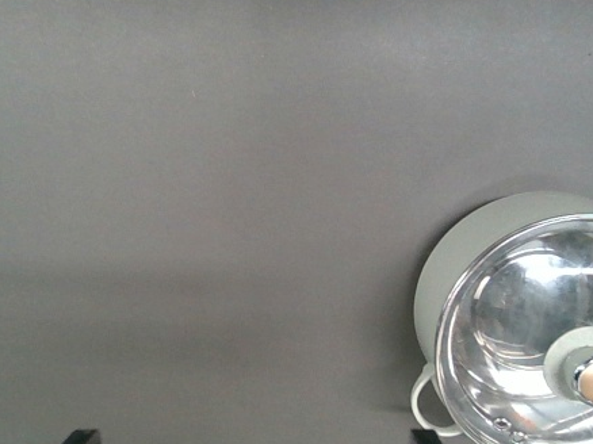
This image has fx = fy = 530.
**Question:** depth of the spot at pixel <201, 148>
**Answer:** 0.580 meters.

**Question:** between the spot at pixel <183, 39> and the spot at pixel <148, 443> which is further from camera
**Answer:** That's the spot at pixel <148, 443>.

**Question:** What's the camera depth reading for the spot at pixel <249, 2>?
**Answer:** Approximately 0.551 meters.

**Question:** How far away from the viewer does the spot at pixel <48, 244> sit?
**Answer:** About 0.610 meters.

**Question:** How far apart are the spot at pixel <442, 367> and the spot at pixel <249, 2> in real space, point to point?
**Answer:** 0.409 meters

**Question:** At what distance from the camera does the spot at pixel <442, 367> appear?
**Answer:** About 0.480 meters.

